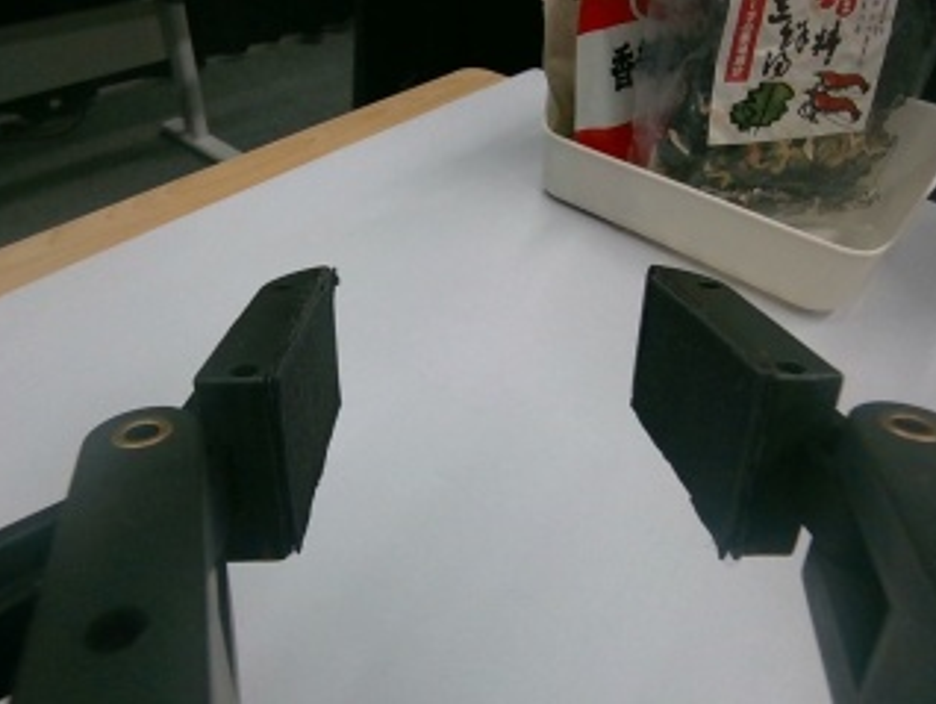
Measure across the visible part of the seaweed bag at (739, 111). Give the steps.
Physical size ≈ 15.4 cm
Edge pixels: (637, 111), (893, 111)
Size in pixels = 893 − 637 = 256 px
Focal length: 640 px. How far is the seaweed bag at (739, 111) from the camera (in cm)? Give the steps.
Distance = focal length × physical size / size in pixels = 640 × 15.4 / 256 = 38.5 cm
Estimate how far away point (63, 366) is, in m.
0.310
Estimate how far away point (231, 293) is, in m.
0.359
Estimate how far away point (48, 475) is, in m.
0.265
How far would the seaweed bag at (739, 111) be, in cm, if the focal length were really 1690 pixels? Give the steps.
Distance = focal length × physical size / size in pixels = 1690 × 15.4 / 256 = 101.7 cm
